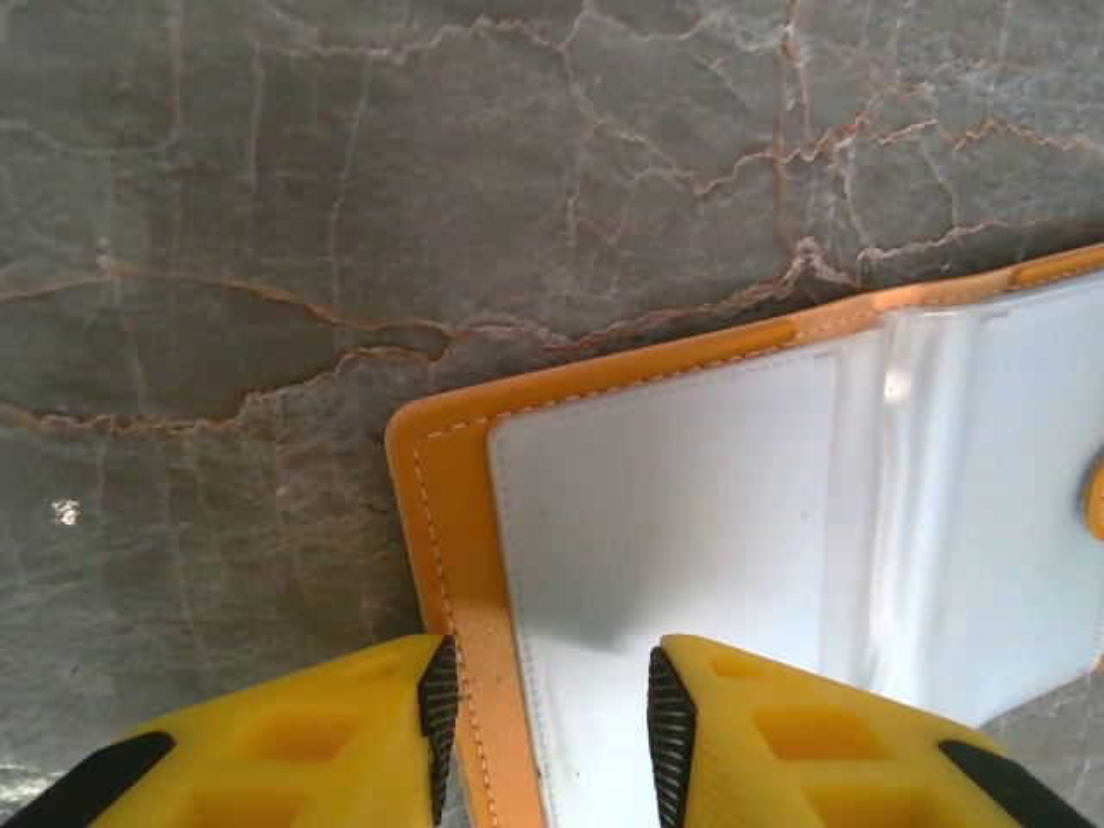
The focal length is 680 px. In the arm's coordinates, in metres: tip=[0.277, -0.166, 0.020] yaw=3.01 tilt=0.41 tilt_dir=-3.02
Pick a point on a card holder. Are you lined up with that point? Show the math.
Card holder: pixel (849, 508)
Going straight down, the gripper lands at: (540, 647)
Gap right in the picture ≈ 0.051 m
Gap up in the picture ≈ 0.013 m
Picture right, in the arm's axes = (cos(yaw), sin(yaw)) = (cos(3.01), sin(3.01)) = (-0.991, 0.131)
Picture up, in the arm's axes = (-sin(yaw), cos(yaw)) = (-0.131, -0.991)
Move = gap right × picture right + gap up × picture up = 0.051 × (-0.991, 0.131) + 0.013 × (-0.131, -0.991) = (-0.052, -0.006) m
Goal = tip + move = (0.277, -0.166) + (-0.052, -0.006) = (0.225, -0.172) m
Distance to move = √((-0.052)² + (-0.006)²) = 0.052 m
Lined up (within 0.02 m)? 0.052 ≥ 0.02, so no
